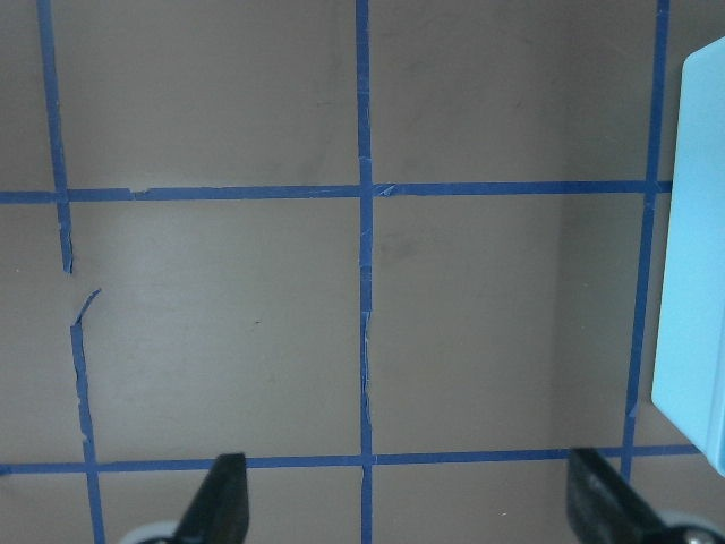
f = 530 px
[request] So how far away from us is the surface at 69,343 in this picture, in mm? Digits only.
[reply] 448
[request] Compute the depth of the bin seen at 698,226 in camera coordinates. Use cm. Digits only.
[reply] 40.2
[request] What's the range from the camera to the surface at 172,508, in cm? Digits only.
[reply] 47.9
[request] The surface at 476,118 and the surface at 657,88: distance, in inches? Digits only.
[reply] 5.8
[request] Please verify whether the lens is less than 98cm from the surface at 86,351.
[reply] yes
